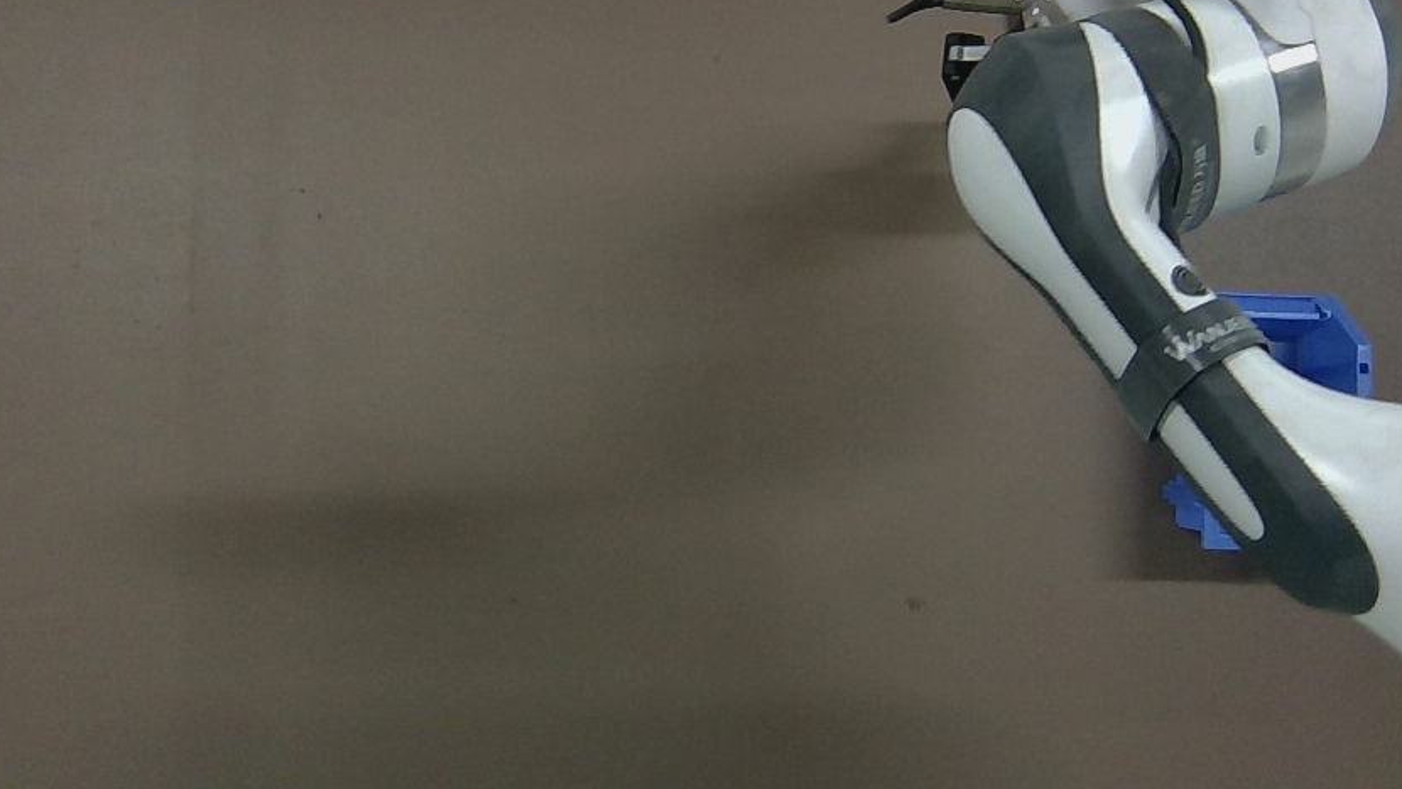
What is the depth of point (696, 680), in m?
0.836
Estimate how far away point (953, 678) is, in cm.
83.5
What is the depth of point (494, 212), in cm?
85.7
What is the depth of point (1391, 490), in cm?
37.2
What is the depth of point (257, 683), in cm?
82.8
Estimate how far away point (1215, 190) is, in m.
0.465
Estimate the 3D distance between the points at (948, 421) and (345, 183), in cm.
48.1
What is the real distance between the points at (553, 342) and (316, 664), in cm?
28.6
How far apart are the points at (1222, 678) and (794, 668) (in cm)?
30.9
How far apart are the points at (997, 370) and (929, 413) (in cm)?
5.8
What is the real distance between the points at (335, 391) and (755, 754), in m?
0.402
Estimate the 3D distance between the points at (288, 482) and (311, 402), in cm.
6.0
